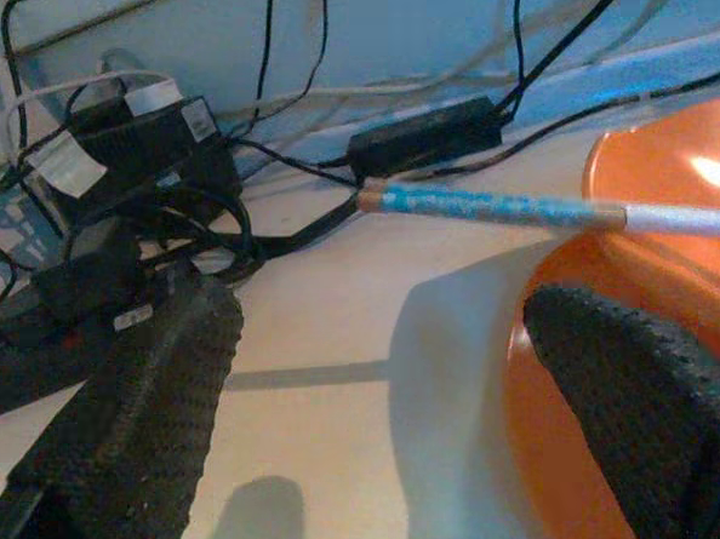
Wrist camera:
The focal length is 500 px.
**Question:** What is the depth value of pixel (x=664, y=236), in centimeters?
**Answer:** Approx. 15.5 cm

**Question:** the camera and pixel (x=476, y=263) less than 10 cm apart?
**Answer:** No

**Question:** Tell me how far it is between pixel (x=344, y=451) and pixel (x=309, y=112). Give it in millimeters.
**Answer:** Approx. 372 mm

